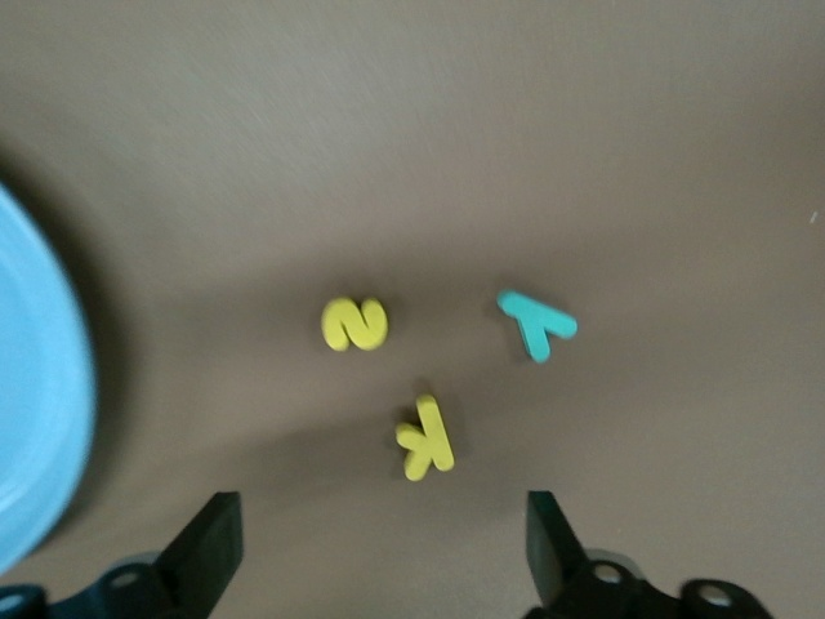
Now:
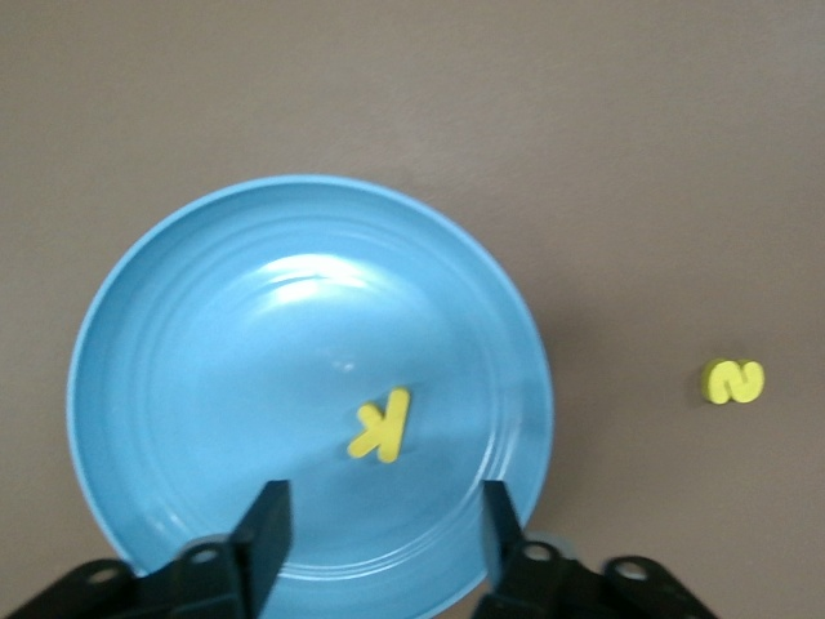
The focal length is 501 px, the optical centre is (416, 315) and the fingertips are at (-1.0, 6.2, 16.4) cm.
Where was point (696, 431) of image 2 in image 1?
[321, 380]
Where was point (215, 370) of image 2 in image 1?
out of view
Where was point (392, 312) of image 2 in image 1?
out of view
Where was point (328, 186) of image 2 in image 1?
out of view
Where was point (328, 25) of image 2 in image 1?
out of view
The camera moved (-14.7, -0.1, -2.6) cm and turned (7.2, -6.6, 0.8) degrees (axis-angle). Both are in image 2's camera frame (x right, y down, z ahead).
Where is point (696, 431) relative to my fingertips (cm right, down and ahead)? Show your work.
In image 1: (321, 380)
Lens distortion: small
Without the rotation = (321, 380) rotated by (-7.2, 6.6, -0.8) degrees = (380, 445)
Shift in x = 380 − 696 = -316 px
Pixels from centre = 380 − 416 = -36 px
Depth = (focal length × move right − pixels from centre × move ahead) ÷ shift = (501 × (-14.7) − (-36) × (-2.6)) ÷ (-316) = (-7364.7 − 93.6) ÷ (-316) = -7458.3 ÷ (-316) = 23.6 cm
Right of the camera = (x − centre x) × depth ÷ focal length = (696 − 416) × 23.6 ÷ 501 = 13.2 cm
Down from the camera = (y − centre y) × depth ÷ focal length = (431 − 315) × 23.6 ÷ 501 = 5.5 cm
From the fingertips = (right, down, depth) − fingertips = (13.2, 5.5, 23.6) − (-1.0, 6.2, 16.4) = (14.2, -0.7, 7.2) cm
If I closed now, would that point be between the fingertips? no
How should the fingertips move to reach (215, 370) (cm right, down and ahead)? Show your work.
In image 1: out of view, so can't triangulate
Depth ≈ 21.9 cm
Right of the camera = (x − centre x) × depth ÷ focal length = (215 − 416) × 21.9 ÷ 501 = -8.8 cm
Down from the camera = (y − centre y) × depth ÷ focal length = (370 − 315) × 21.9 ÷ 501 = 2.4 cm
From the fingertips = (right, down, depth) − fingertips = (-8.8, 2.4, 21.9) − (-1.0, 6.2, 16.4) = (-7.8, -3.8, 5.5) cm
If I closed now, would that point be between the fingertips? no
